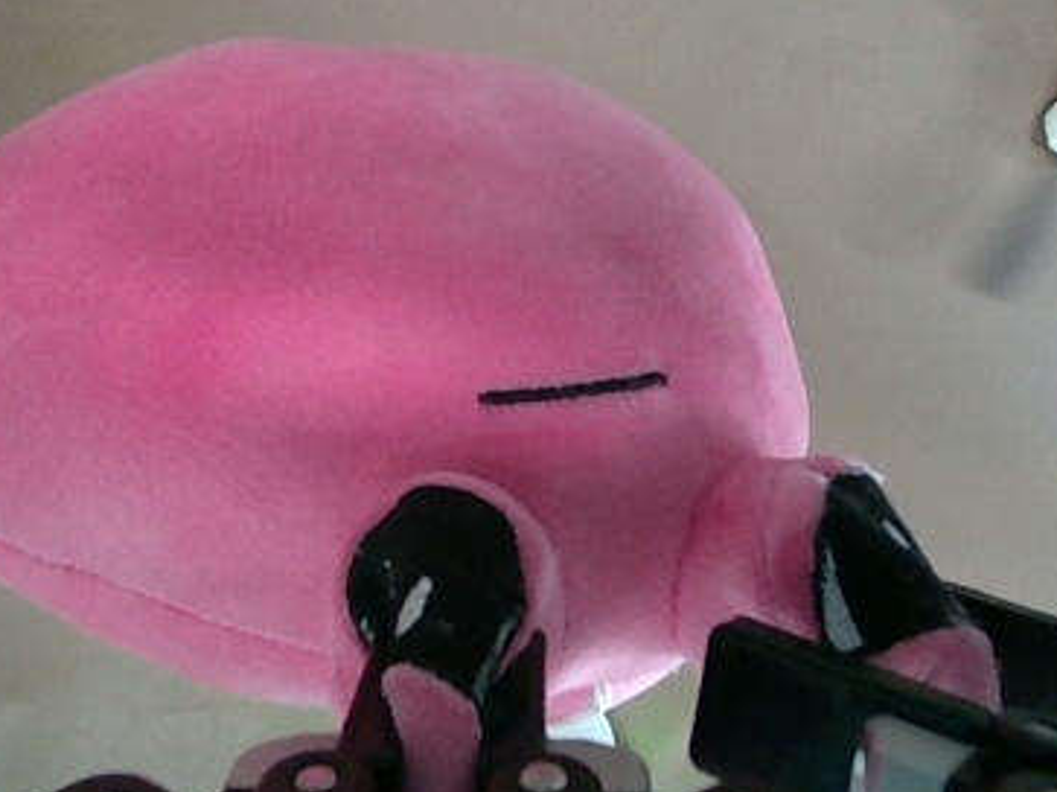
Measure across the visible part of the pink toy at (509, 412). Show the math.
Actual size: about 12.0 cm
Edge pixels: (108, 639), (765, 268)
Size in the image = sqrt((765 - 108)^2 + (639 - 268)^2) = 755 px
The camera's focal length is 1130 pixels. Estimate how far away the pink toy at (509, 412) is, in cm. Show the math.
Depth = focal length * actual size / size in the image = 1130 * 12.0 / 755 = 18.0 cm
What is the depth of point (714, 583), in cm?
15.9
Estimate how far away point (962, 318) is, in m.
0.774
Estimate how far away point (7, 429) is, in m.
0.173
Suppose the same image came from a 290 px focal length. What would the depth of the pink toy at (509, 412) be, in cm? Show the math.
Depth = focal length * actual size / size in the image = 290 * 12.0 / 755 = 4.6 cm
